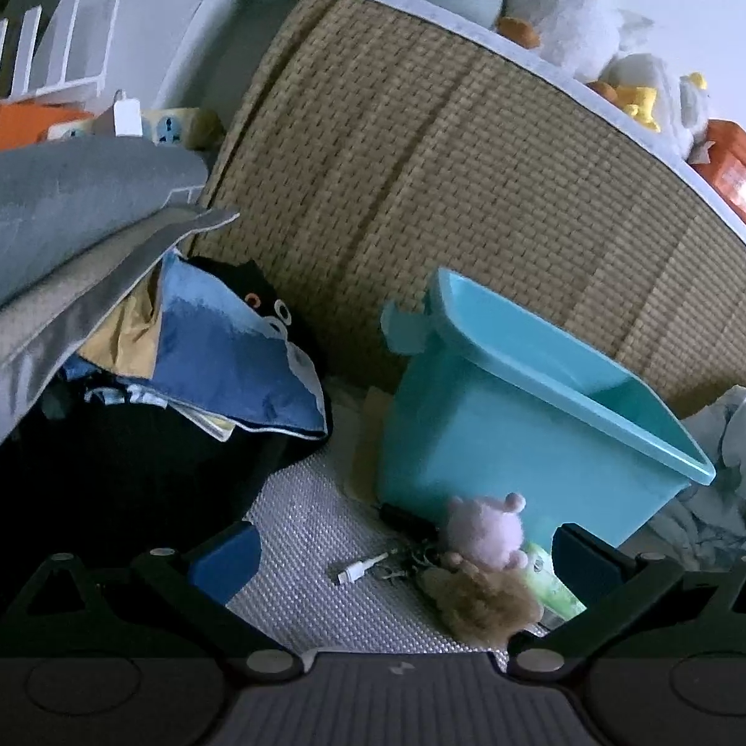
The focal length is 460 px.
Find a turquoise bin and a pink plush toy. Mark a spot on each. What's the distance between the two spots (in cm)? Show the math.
Turquoise bin: pixel (503, 403), depth ~ 28.0 cm
Pink plush toy: pixel (482, 531), depth ~ 28.0 cm
Offset in the image plane ~ 8.1 cm
Depth offset = 28.0 - 28.0 = 0.0 cm
Total distance = sqrt(offset in the image plane**2 + depth offset**2) = sqrt(8.1**2 + 0.0**2) = 8.1 cm
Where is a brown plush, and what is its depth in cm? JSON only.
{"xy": [482, 607], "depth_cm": 25.5}
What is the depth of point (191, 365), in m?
0.268
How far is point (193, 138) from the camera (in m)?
0.429
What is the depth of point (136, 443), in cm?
22.4
